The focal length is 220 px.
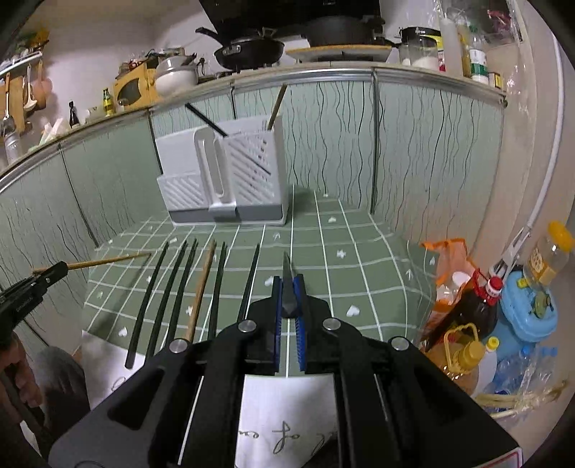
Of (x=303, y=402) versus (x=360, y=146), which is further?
(x=360, y=146)

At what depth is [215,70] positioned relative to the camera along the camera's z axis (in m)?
1.085

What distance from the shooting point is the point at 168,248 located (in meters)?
0.357

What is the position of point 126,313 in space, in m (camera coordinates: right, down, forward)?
(-0.225, 0.118, 0.237)

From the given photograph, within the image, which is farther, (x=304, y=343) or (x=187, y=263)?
(x=187, y=263)

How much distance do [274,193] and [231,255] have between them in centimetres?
12.0

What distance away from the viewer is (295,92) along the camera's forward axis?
0.565 metres

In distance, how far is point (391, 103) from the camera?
1.574 ft

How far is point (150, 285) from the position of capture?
0.280m

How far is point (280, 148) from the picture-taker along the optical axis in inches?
13.39

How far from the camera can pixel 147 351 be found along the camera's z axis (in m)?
0.192

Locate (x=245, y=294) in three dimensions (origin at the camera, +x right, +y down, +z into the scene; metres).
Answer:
(-0.048, 0.078, 0.260)

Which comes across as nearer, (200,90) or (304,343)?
(304,343)

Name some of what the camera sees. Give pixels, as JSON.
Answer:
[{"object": "blue container", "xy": [525, 314]}, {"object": "black chopstick", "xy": [286, 266]}]

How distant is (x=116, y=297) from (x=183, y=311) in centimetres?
13.7

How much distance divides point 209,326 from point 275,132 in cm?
27.5

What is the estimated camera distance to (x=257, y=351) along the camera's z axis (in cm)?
7.1

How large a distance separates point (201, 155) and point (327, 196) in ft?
0.905
